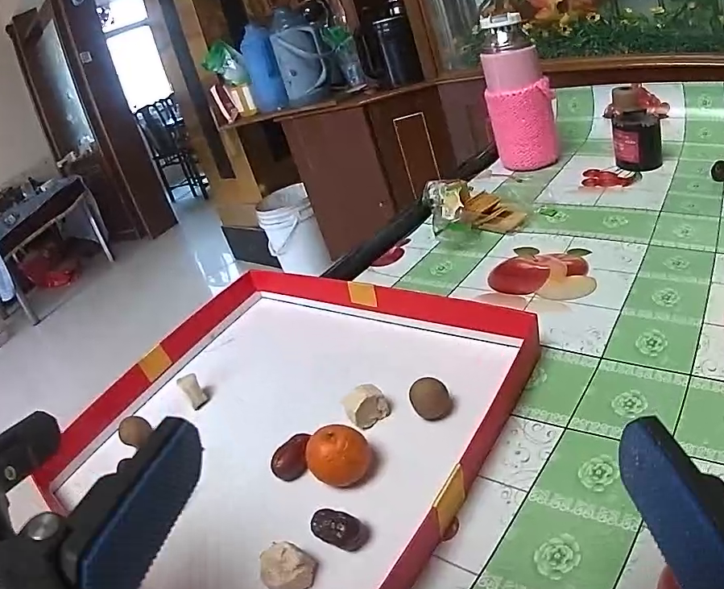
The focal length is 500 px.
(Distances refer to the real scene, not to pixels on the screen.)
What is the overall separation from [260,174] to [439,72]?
1023 millimetres

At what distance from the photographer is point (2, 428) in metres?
1.91

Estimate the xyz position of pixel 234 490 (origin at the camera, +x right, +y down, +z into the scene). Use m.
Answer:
(-0.075, 0.112, 0.263)

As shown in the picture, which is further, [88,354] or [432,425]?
[88,354]

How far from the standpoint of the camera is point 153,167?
3.54 metres

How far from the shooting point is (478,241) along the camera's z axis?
17.54 inches

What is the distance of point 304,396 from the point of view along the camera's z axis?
0.32 metres

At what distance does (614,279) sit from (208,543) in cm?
32.1

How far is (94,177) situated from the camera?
3617 mm

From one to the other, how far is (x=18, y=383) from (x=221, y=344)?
8.682ft

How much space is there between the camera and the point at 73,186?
10.501 ft

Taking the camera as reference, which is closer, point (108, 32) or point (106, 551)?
point (106, 551)

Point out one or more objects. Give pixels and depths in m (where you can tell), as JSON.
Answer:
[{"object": "dark jar", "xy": [638, 130], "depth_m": 0.444}, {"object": "pink flask", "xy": [519, 105], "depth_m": 0.505}, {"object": "white floor", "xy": [210, 230]}, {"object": "snack bag", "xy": [471, 210], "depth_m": 0.454}]

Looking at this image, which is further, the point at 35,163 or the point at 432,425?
the point at 35,163

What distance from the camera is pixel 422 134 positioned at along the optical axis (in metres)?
1.55

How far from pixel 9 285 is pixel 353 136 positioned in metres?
2.73

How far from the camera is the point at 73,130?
3.88 m

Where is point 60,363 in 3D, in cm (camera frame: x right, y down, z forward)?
(-161.4, 37.3, 227.8)
